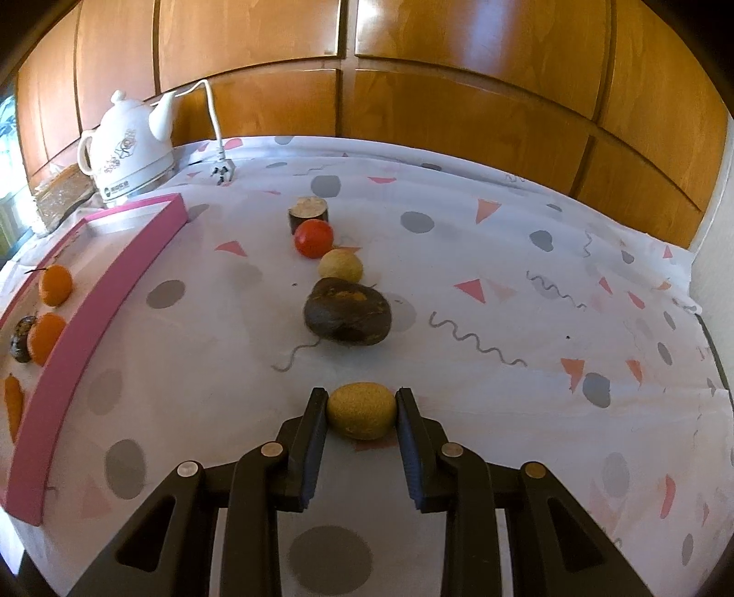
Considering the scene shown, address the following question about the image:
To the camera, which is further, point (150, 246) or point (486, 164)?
point (486, 164)

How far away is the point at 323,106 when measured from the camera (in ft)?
1.091

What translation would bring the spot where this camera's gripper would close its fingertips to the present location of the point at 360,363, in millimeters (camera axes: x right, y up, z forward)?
(-1, 14, 15)

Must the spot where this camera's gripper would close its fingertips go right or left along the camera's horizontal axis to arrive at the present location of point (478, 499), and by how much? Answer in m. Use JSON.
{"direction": "right", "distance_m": 0.028}

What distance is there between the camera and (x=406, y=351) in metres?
0.153

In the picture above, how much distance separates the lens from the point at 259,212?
235mm

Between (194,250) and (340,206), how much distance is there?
0.140m

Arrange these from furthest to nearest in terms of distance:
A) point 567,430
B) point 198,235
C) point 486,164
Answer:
1. point 486,164
2. point 198,235
3. point 567,430

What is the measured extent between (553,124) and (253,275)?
0.448m

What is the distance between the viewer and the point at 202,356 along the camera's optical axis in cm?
13.6

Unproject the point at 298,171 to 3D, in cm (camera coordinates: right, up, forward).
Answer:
(-7.9, 18.8, 31.8)

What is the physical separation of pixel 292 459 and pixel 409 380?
81mm

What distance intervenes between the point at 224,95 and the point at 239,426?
504mm

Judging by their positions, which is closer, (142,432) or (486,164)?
(142,432)

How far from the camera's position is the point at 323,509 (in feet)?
0.309

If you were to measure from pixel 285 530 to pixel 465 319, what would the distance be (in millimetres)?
156

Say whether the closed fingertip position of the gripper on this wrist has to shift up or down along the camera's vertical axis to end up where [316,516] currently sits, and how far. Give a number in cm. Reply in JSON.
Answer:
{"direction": "down", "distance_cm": 4.2}

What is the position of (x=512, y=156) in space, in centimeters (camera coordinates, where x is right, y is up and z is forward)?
(22.7, 24.4, 32.5)

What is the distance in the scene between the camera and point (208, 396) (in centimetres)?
12.2

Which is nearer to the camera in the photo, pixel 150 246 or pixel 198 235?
pixel 150 246

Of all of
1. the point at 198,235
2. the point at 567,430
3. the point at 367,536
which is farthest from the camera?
the point at 198,235

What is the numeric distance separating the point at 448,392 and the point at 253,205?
23.4 centimetres

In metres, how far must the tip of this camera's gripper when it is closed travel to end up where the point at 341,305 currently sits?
0.046

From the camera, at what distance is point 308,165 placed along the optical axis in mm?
331

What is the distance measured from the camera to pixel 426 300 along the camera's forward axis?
0.183 meters

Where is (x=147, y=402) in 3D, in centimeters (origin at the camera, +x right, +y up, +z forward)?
(-11.2, -4.3, 11.2)

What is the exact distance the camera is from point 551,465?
10.7 centimetres
